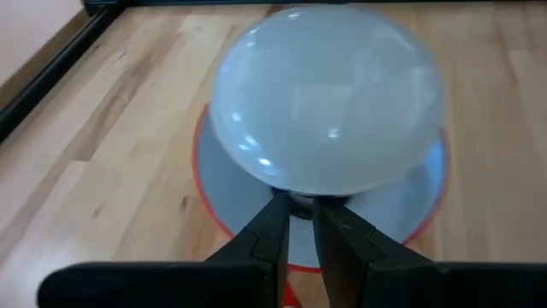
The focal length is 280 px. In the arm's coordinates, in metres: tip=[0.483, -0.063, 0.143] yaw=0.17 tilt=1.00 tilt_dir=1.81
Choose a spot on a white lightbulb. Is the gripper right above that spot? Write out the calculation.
White lightbulb: pixel (329, 103)
Spot straight below the gripper: (301, 205)
Gap right in the picture ≈ 0.012 m
Gap up in the picture ≈ 0.023 m
Picture right, in the arm's axes = (cos(yaw), sin(yaw)) = (cos(0.17), sin(0.17)) = (0.986, 0.169)
Picture up, in the arm's axes = (-sin(yaw), cos(yaw)) = (-0.169, 0.986)
Move = gap right * picture right + gap up * picture up = 0.012 * (0.986, 0.169) + 0.023 * (-0.169, 0.986) = (0.008, 0.025) m
Goal = tip + move = (0.483, -0.063) + (0.008, 0.025) = (0.491, -0.038) m
Distance to move = sqrt(0.008^2 + 0.025^2) = 0.026 m
Lined up (within 0.02 m)? 0.026 >= 0.02, so no
